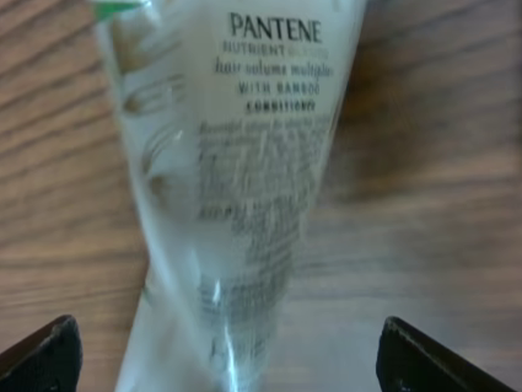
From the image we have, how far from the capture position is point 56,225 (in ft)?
0.462

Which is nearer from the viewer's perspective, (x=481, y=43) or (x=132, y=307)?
(x=481, y=43)

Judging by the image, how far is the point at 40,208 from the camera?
13.9 centimetres

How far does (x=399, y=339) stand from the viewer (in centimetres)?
8.6

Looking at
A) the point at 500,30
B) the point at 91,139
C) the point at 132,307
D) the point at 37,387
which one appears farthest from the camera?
the point at 132,307

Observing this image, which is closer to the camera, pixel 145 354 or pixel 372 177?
pixel 372 177

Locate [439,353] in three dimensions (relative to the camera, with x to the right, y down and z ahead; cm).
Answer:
(3.3, 2.9, 7.6)

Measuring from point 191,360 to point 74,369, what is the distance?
7.0 cm

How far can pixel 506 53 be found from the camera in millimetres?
107

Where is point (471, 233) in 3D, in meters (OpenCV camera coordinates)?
(0.063, 0.012, 0.126)

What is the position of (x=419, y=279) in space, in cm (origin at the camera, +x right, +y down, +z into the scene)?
(5.1, 2.7, 13.4)

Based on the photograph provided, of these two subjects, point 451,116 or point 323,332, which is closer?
point 451,116

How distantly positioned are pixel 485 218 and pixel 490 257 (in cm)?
1.4

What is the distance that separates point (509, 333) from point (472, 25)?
0.323 feet

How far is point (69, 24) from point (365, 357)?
0.489 feet

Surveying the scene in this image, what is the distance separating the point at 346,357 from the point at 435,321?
3.4 cm

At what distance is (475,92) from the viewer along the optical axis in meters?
0.111

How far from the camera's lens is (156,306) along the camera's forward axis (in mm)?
149

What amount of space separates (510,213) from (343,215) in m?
0.047

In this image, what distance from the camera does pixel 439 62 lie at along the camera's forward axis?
0.359 feet

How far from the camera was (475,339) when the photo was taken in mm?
140

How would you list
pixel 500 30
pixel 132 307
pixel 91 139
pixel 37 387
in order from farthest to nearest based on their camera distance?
pixel 132 307, pixel 91 139, pixel 500 30, pixel 37 387

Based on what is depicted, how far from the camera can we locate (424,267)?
0.432 ft
